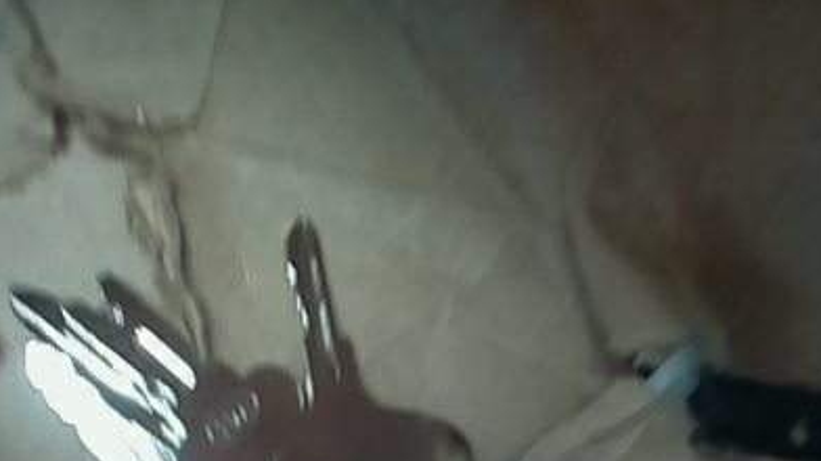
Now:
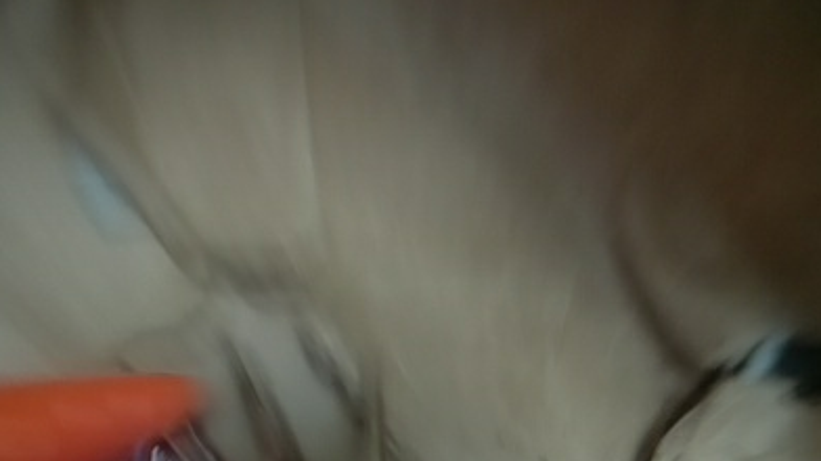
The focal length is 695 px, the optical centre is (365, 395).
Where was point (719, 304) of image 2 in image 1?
[647, 284]
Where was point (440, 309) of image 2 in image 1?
[324, 220]
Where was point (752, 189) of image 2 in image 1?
[709, 145]
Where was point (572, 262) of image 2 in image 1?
[507, 211]
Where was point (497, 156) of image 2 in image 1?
[443, 70]
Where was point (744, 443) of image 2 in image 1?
[635, 458]
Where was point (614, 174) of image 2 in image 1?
[570, 113]
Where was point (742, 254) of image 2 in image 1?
[687, 228]
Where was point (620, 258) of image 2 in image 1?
[563, 217]
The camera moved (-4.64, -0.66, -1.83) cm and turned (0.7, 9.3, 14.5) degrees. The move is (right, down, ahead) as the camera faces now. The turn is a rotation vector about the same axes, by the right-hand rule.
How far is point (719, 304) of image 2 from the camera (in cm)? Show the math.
Same point in image 1: (647, 284)
Lens distortion: small
Corrected for the turn = (647, 284) rotated by (-0.7, -9.3, -14.5) degrees = (490, 248)
Disparity in x = 490 − 719 = -229 px
Pixels from centre = 490 − 365 = 125 px
Depth = (focal length × move right − pixels from centre × move ahead) / disparity = (695 × (-4.64) − 125 × (-1.83)) / (-229) = (-3224.8 − (-228.75)) / (-229) = -2996.05 / (-229) = 13.1 cm
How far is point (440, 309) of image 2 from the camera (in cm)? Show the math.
Same point in image 1: (324, 220)
Lens distortion: small
Corrected for the turn = (324, 220) rotated by (-0.7, -9.3, -14.5) degrees = (167, 255)
Disparity in x = 167 − 440 = -273 px
Pixels from centre = 167 − 365 = -198 px
Depth = (focal length × move right − pixels from centre × move ahead) / disparity = (695 × (-4.64) − (-198) × (-1.83)) / (-273) = (-3224.8 − 362.34) / (-273) = -3587.14 / (-273) = 13.1 cm
